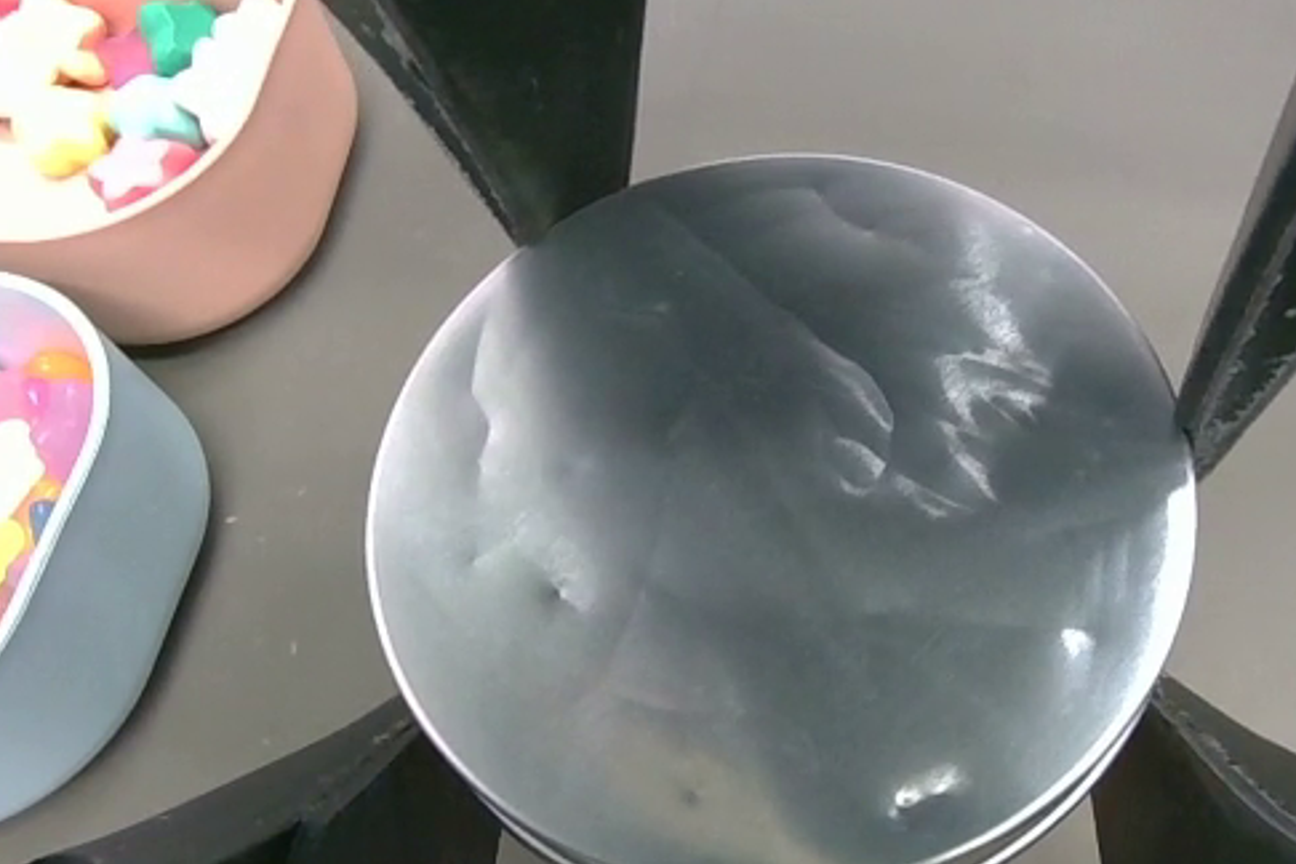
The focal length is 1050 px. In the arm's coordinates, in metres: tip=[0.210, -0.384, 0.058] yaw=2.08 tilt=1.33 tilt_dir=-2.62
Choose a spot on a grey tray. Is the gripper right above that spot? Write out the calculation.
Grey tray: pixel (124, 566)
Going straight down, the gripper lands at: (796, 674)
Offset right in the image ~ -0.126 m
Offset up in the image ~ 0.030 m
Image right, in the arm's axes = (cos(yaw), sin(yaw)) = (cos(2.08), sin(2.08)) = (-0.487, 0.873)
Image up, in the arm's axes = (-sin(yaw), cos(yaw)) = (-0.873, -0.487)
Move = offset right * image right + offset up * image up = -0.126 * (-0.487, 0.873) + 0.030 * (-0.873, -0.487) = (0.035, -0.125) m
Target = tip + move = (0.210, -0.384) + (0.035, -0.125) = (0.245, -0.509) m
Length of the move = sqrt(0.035**2 + (-0.125)**2) = 0.130 m
Lined up (within 0.02 m)? 0.130 >= 0.02, so no
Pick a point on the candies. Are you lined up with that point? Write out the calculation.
Candies: pixel (57, 60)
Going straight down, the gripper lands at: (796, 674)
Offset right in the image ~ -0.190 m
Offset up in the image ~ 0.175 m
Image right, in the arm's axes = (cos(yaw), sin(yaw)) = (cos(2.08), sin(2.08)) = (-0.487, 0.873)
Image up, in the arm's axes = (-sin(yaw), cos(yaw)) = (-0.873, -0.487)
Move = offset right * image right + offset up * image up = -0.190 * (-0.487, 0.873) + 0.175 * (-0.873, -0.487) = (-0.060, -0.251) m
Target = tip + move = (0.210, -0.384) + (-0.060, -0.251) = (0.150, -0.635) m
Length of the move = sqrt((-0.060)**2 + (-0.251)**2) = 0.258 m
Lined up (within 0.02 m)? 0.258 >= 0.02, so no
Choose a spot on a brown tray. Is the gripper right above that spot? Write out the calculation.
Brown tray: pixel (286, 180)
Going straight down, the gripper lands at: (796, 674)
Offset right in the image ~ -0.115 m
Offset up in the image ~ 0.123 m
Image right, in the arm's axes = (cos(yaw), sin(yaw)) = (cos(2.08), sin(2.08)) = (-0.487, 0.873)
Image up, in the arm's axes = (-sin(yaw), cos(yaw)) = (-0.873, -0.487)
Move = offset right * image right + offset up * image up = -0.115 * (-0.487, 0.873) + 0.123 * (-0.873, -0.487) = (-0.051, -0.160) m
Target = tip + move = (0.210, -0.384) + (-0.051, -0.160) = (0.159, -0.544) m
Length of the move = sqrt((-0.051)**2 + (-0.160)**2) = 0.168 m
Lined up (within 0.02 m)? 0.168 >= 0.02, so no
